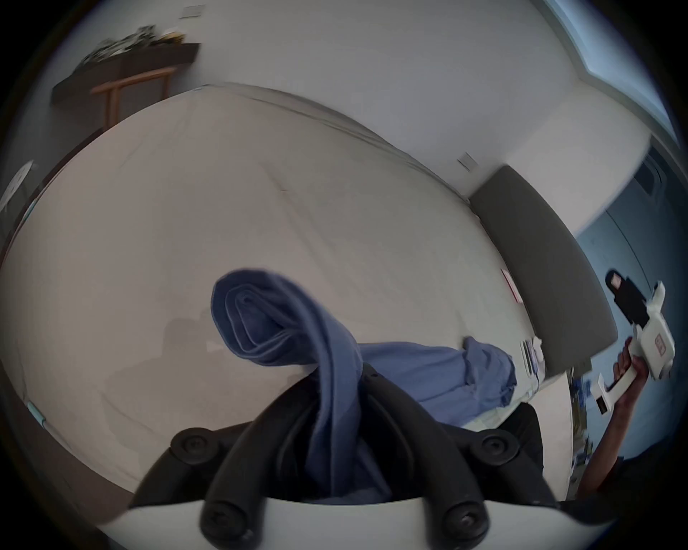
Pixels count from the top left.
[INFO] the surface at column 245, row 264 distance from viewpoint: 10 inches.
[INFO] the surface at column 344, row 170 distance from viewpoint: 21 inches.
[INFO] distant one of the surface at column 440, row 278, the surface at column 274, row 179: The surface at column 440, row 278.
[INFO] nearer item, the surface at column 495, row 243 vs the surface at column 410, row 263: The surface at column 410, row 263.
